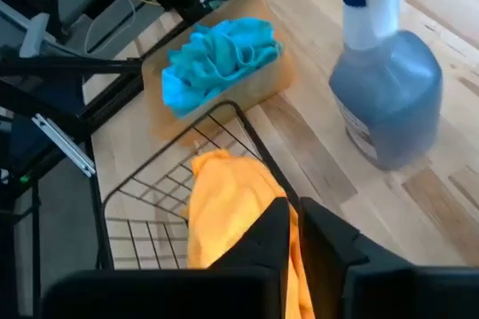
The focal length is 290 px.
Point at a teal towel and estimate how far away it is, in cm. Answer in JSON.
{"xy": [232, 48], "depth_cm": 41.2}
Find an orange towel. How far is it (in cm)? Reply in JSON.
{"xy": [237, 190], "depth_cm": 31.6}
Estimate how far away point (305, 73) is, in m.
0.46
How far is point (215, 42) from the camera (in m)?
0.42
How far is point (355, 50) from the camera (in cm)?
23.6
